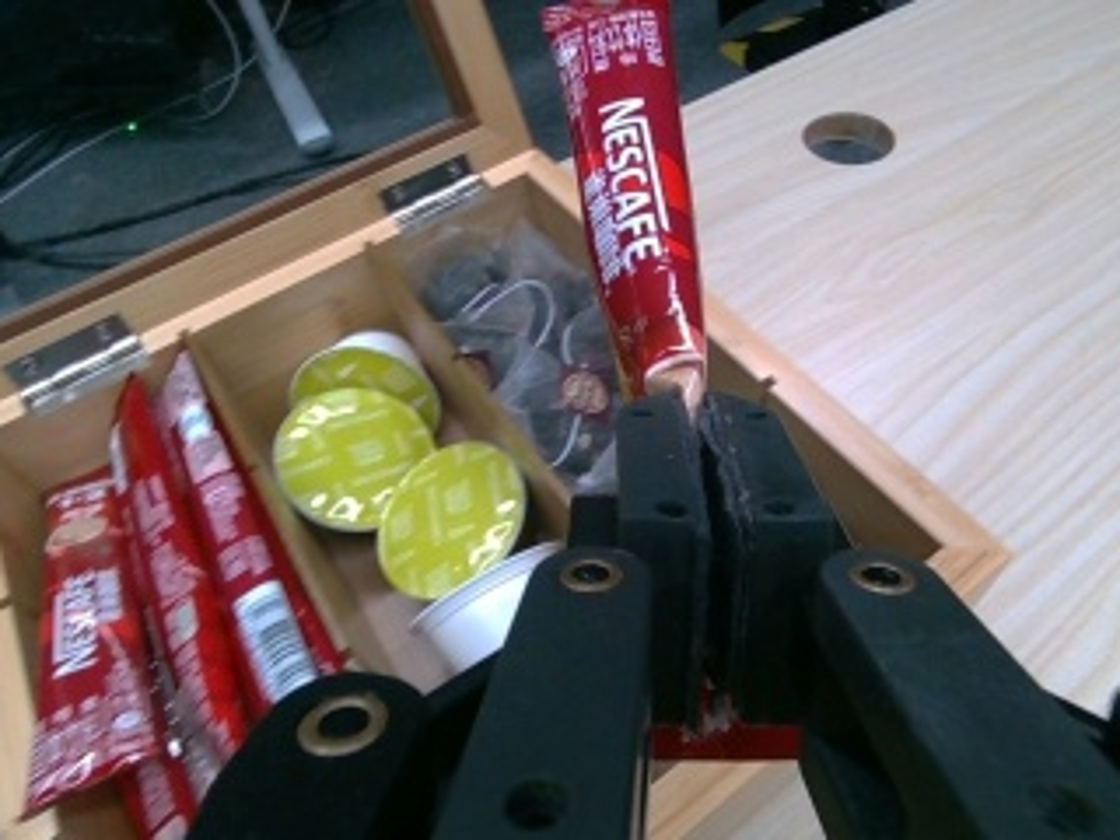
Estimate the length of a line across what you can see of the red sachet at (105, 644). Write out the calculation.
Physical span ≈ 2.6 cm
Edge pixels: (40, 640), (145, 647)
Apparent span = sqrt((145 - 40)^2 + (647 - 640)^2) = 105 px
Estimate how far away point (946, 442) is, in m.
0.294
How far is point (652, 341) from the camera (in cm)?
13.0
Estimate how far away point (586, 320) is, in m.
0.265
